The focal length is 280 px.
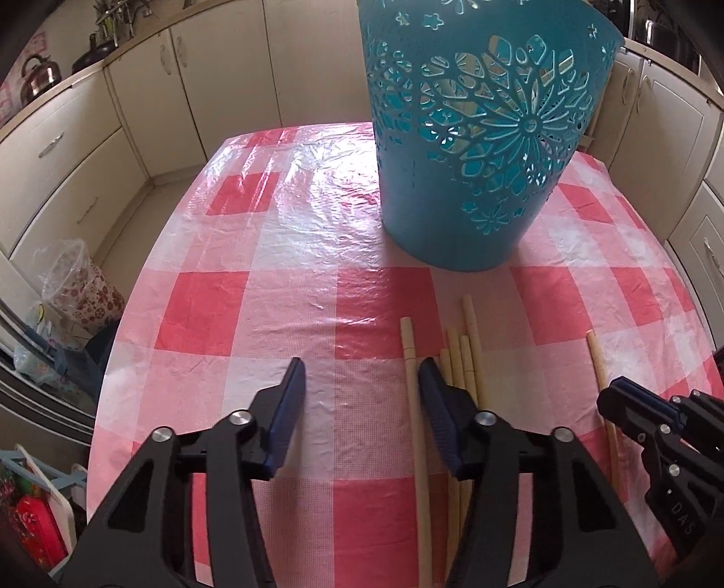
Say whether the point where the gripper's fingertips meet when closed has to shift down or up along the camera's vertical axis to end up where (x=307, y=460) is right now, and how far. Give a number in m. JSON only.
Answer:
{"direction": "down", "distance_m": 0.037}

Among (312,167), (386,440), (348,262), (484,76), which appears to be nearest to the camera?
(484,76)

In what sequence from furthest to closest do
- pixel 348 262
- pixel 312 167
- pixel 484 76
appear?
pixel 312 167 > pixel 348 262 > pixel 484 76

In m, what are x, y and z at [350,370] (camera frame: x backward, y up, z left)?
(-0.128, -0.036, 0.004)

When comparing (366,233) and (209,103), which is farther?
(209,103)

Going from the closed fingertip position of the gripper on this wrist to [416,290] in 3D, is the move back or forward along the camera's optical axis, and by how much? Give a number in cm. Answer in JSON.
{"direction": "forward", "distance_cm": 2.3}

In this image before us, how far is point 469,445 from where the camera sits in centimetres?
6.8

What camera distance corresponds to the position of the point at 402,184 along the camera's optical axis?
13.3cm

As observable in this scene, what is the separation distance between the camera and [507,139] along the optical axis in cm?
8.3

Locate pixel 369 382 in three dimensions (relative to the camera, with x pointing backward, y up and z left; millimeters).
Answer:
(-124, -41, -5)

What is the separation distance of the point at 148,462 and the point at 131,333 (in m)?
0.121

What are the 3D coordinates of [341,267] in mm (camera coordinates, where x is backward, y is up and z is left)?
(-163, 16, 11)

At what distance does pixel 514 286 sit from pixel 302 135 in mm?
255

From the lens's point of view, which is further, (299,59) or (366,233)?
(299,59)

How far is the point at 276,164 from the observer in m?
0.231

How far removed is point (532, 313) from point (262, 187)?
22.1cm

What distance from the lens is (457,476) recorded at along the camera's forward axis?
63 mm

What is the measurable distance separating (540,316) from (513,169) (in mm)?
90

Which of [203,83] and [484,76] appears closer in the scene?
[484,76]

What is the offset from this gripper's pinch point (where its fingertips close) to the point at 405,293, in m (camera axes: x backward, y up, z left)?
(-0.022, 0.035, -0.025)

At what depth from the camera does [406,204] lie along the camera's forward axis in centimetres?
14.2

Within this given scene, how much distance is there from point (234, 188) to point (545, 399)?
26.9 cm

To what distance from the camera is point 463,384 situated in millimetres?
120

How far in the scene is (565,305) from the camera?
0.144 meters

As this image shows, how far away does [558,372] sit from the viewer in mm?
120

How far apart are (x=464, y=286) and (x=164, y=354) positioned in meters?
0.179

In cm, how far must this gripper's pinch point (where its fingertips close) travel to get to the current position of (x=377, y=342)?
1.5
